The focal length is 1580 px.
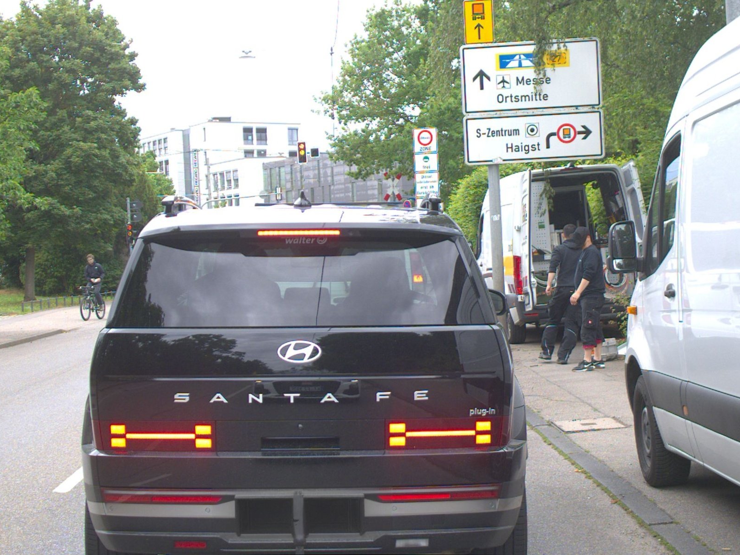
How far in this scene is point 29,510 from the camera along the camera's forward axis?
937cm

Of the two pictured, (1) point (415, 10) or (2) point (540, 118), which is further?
(1) point (415, 10)

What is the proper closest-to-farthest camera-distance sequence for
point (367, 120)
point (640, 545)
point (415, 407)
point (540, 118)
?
point (415, 407)
point (640, 545)
point (540, 118)
point (367, 120)

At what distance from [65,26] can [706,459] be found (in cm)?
5339

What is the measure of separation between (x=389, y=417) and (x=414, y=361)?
242mm

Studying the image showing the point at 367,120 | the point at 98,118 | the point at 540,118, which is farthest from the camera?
the point at 367,120

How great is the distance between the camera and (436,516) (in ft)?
19.7

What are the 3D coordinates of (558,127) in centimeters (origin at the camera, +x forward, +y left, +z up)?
(2282, -272, 214)

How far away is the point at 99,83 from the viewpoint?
59.4 m

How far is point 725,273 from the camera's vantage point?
7.59 meters

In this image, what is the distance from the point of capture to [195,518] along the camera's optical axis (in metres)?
6.01

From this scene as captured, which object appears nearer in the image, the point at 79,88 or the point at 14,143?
the point at 14,143

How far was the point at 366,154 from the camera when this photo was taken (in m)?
63.7

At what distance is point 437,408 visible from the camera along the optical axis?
19.9 feet

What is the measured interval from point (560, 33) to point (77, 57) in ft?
123

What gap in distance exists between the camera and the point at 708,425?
8097 millimetres

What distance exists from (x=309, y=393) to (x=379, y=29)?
192ft

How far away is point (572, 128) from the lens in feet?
74.7

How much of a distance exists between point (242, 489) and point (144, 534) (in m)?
0.41

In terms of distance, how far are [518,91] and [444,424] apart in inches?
681

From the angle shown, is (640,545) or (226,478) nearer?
(226,478)

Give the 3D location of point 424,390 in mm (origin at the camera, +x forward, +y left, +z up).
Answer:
(6070, -208, -428)

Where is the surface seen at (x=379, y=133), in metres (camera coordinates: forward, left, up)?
(64.02, -0.40, 5.77)
